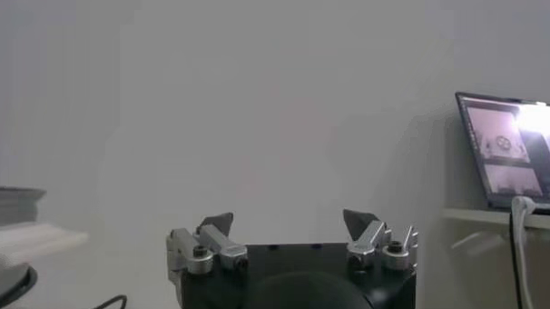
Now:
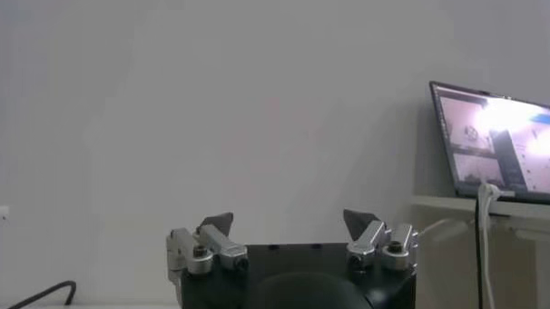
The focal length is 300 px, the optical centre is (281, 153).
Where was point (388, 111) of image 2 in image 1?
[415, 124]
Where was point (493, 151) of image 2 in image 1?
[528, 160]
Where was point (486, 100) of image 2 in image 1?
[518, 108]
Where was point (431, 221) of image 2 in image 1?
[464, 234]
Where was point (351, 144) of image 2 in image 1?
[378, 158]
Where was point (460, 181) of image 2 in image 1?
[493, 192]
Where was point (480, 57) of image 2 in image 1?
[509, 64]
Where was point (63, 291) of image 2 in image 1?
[117, 304]
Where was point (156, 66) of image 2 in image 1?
[191, 95]
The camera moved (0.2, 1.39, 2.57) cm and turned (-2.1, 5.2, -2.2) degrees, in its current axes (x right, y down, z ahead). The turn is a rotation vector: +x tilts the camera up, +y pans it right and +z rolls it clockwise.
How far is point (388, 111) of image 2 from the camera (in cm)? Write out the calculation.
Match in image 1: (415, 124)
Lens distortion: small
With the camera's turn undone = (415, 124) rotated by (2.1, -5.2, 2.2) degrees = (385, 119)
Parallax in y = 119 - 111 = 8 px, too small to triangulate
Depth by eye: about 66.4 cm
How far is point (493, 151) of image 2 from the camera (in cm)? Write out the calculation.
Match in image 1: (528, 160)
Lens distortion: small
With the camera's turn undone = (528, 160) rotated by (2.1, -5.2, 2.2) degrees = (485, 157)
Parallax in x = 485 - 493 = -8 px, too small to triangulate
Depth by eye: about 62.5 cm
